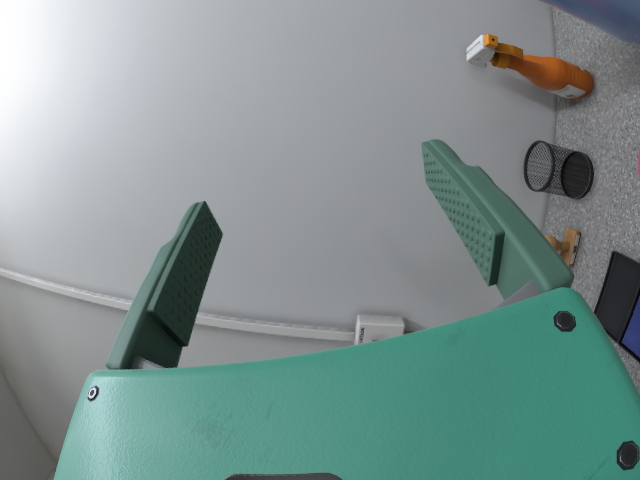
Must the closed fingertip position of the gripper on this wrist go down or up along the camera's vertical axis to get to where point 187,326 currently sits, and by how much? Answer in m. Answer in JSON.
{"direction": "down", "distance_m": 0.055}

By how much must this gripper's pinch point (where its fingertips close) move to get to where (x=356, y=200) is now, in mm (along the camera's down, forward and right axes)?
(-42, 367, 63)

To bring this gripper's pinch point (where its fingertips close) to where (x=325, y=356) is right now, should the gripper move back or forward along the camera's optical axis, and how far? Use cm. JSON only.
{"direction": "back", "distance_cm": 9.6}

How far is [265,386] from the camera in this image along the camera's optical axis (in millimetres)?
46

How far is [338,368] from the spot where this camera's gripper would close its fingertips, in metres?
0.11

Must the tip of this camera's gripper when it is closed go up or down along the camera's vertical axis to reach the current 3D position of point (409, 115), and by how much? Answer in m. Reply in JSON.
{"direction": "up", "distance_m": 0.180}

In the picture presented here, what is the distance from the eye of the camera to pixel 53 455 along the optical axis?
0.94m

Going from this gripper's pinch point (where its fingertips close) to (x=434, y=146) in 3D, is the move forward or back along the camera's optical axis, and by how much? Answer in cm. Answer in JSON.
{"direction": "back", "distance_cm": 2.2}

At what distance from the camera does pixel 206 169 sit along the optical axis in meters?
0.51

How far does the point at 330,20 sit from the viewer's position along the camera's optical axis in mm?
431

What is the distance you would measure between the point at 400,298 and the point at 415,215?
156 mm

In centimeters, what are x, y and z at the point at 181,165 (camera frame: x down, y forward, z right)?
(-13.3, 51.1, -24.8)

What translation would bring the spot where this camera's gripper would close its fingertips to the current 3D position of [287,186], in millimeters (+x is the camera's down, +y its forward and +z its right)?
(-65, 368, -51)

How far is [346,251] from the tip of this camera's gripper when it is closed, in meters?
0.40

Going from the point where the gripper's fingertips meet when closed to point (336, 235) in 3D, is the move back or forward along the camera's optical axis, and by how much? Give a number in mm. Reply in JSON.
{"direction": "forward", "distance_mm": 385}

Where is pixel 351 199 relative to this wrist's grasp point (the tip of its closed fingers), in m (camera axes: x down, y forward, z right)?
(-0.044, 0.367, 0.055)

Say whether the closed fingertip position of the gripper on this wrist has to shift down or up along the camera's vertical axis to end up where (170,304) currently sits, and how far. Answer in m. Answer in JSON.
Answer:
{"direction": "down", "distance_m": 0.046}

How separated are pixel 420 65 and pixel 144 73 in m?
0.50

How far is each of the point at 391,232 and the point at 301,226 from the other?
0.15m

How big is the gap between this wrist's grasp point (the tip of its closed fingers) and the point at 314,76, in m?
0.40
